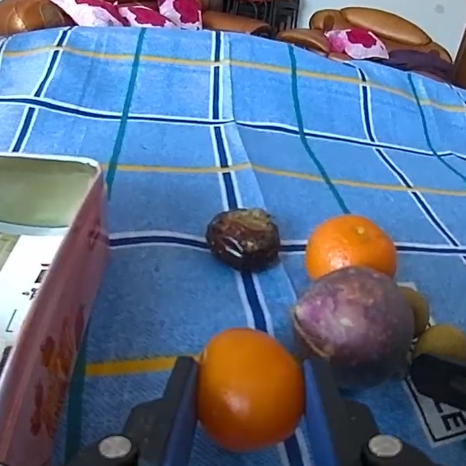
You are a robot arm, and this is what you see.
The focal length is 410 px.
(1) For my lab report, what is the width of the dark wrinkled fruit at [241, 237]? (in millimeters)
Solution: About 36 mm across.
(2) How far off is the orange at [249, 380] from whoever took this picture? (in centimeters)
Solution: 10.8 cm from the camera.
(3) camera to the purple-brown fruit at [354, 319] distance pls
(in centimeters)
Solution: Maybe 14.0 cm.
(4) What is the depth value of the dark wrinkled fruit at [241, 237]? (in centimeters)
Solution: Approximately 19.7 cm.
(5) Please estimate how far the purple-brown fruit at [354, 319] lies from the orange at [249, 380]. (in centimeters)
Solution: approx 5.0 cm
